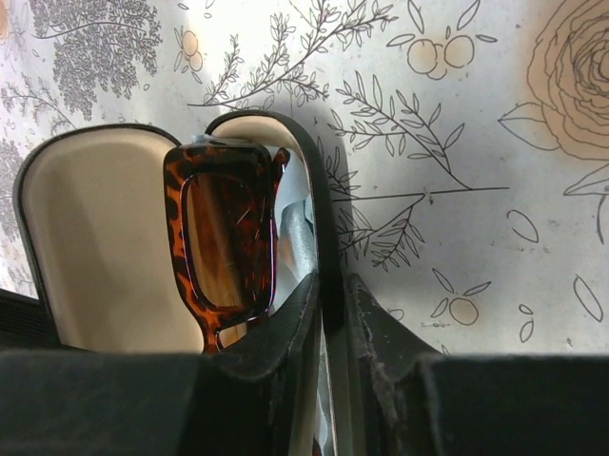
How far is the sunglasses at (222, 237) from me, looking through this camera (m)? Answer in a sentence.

The sunglasses at (222, 237) is at a depth of 0.14 m.

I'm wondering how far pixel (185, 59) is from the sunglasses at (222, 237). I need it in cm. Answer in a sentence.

The vector from the sunglasses at (222, 237) to pixel (185, 59) has a length of 9 cm.

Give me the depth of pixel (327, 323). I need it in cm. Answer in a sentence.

The estimated depth of pixel (327, 323) from the camera is 13 cm.

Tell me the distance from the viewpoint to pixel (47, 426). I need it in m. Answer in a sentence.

Looking through the camera, pixel (47, 426) is about 0.03 m away.

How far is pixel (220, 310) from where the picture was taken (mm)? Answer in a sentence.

Pixel (220, 310) appears at a camera distance of 148 mm.

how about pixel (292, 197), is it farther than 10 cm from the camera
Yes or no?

Yes

